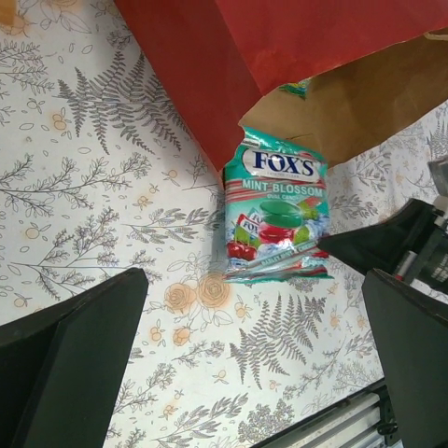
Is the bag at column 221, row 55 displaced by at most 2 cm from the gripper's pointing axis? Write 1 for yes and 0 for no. 0
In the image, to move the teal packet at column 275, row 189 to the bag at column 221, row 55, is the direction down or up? up
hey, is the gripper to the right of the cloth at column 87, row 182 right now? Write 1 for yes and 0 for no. 1
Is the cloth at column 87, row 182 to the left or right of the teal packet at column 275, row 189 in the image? left
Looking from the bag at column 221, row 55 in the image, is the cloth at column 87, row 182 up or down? down
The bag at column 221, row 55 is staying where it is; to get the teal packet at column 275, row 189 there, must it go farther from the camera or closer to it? closer
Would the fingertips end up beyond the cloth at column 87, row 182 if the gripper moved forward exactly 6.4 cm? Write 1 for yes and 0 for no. 0
